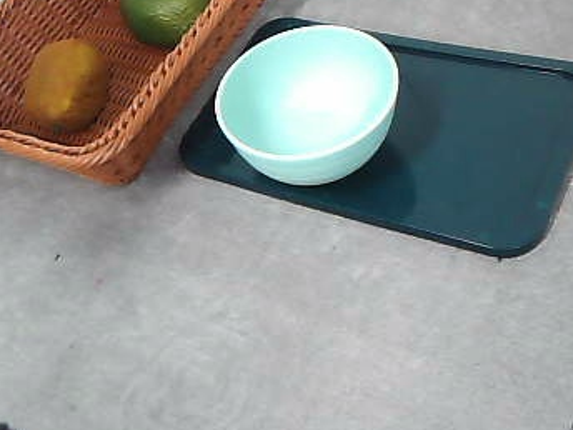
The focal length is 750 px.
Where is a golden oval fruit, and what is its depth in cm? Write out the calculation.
Position in the image: (67, 80)
Edges: (65, 40), (65, 132)
Apparent span = 132 - 40 = 92 px
Actual span ≈ 6.9 cm
Distance = focal length * actual span / apparent span = 750 * 6.9 / 92 = 56.2 cm
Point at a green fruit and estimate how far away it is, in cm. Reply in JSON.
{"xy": [165, 7], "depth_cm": 56.9}
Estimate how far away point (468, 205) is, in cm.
47.5
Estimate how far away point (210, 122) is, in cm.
56.6
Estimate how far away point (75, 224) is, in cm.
54.3
